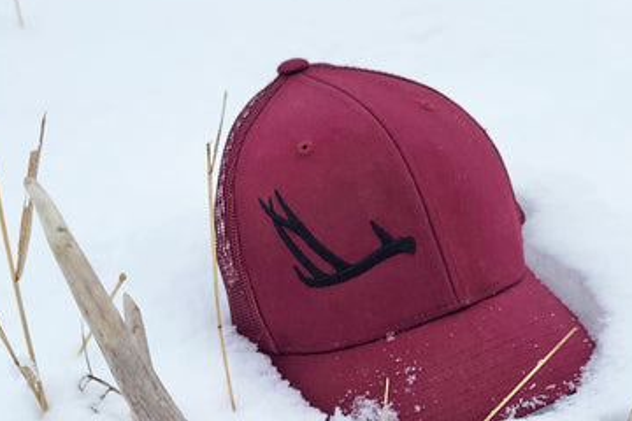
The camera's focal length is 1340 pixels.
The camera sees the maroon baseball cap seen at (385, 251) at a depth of 66.9 centimetres.
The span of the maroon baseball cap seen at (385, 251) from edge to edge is 15.5 centimetres.
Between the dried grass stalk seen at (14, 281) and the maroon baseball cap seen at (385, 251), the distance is 18.1 centimetres.
